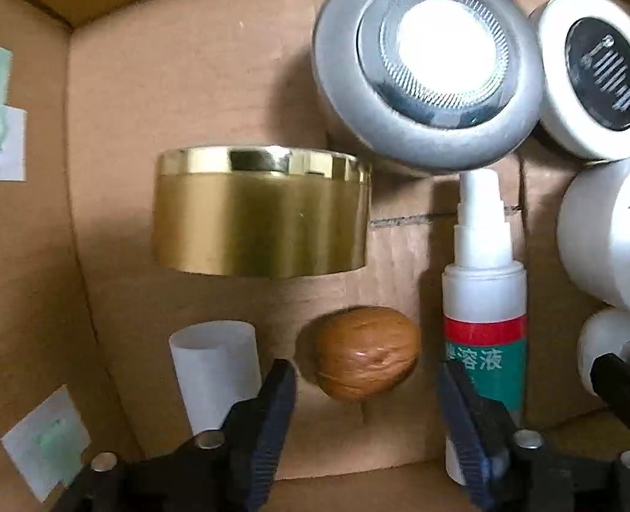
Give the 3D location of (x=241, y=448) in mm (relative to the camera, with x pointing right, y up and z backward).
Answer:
(-17, -42, -73)

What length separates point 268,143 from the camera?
12.2 centimetres

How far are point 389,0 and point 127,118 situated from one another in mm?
101

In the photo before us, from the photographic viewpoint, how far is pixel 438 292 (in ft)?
0.42

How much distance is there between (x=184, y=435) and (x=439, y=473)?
111 millimetres

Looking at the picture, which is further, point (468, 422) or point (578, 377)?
point (578, 377)

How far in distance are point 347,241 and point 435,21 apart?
55 millimetres

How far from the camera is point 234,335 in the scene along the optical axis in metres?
0.11

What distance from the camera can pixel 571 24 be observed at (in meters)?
0.08

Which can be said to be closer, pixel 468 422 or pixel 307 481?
pixel 468 422

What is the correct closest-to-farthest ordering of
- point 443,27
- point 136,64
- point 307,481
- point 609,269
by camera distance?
point 443,27 → point 609,269 → point 136,64 → point 307,481

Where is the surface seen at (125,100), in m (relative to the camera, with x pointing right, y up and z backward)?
(-0.073, 0.058, -0.120)

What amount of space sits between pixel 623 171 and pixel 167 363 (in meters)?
0.18

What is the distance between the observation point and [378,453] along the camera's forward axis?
14.0 centimetres

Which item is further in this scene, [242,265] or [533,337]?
[533,337]

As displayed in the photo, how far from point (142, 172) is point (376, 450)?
0.14 m

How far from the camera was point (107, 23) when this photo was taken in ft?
0.37

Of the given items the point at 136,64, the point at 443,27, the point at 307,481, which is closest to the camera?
the point at 443,27

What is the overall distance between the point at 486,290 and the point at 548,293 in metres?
0.04

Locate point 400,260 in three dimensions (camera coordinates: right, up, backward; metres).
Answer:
(0.030, -0.002, -0.127)

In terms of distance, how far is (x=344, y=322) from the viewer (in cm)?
11.7

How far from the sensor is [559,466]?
0.186 feet

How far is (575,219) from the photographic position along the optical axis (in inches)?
4.45
